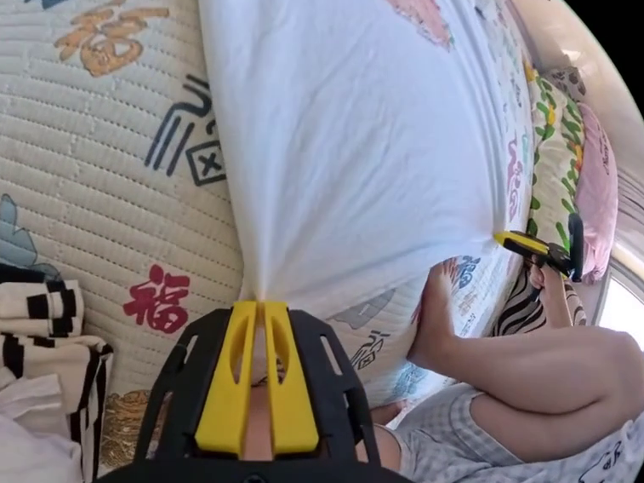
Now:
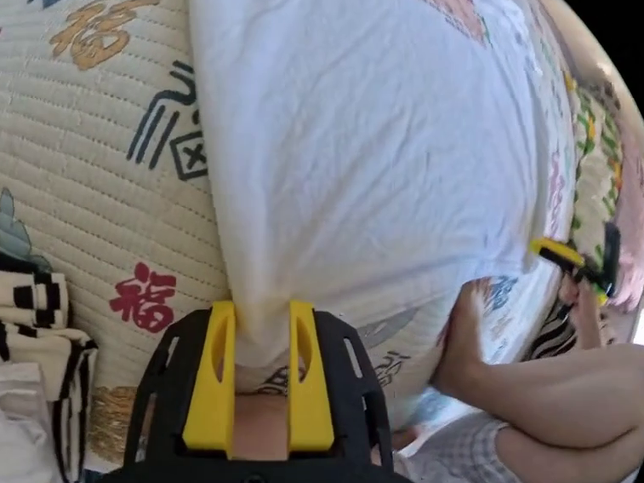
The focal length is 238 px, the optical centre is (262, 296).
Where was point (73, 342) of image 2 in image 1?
[91, 348]
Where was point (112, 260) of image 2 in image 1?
[127, 264]
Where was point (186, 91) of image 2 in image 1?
[200, 104]
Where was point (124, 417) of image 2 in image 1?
[135, 423]
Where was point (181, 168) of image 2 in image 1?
[197, 175]
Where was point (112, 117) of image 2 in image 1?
[128, 125]
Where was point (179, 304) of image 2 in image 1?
[194, 305]
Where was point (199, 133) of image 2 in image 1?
[214, 142]
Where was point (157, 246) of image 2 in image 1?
[174, 248]
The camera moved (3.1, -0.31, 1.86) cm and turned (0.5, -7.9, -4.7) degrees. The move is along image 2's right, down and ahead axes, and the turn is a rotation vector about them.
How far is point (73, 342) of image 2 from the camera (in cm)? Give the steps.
Same point in image 1: (91, 348)
Lens distortion: too large to triangulate
Estimated depth ~ 13.4 cm
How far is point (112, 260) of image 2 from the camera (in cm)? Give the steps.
Same point in image 1: (127, 264)
Lens distortion: too large to triangulate
Estimated depth ~ 13.8 cm
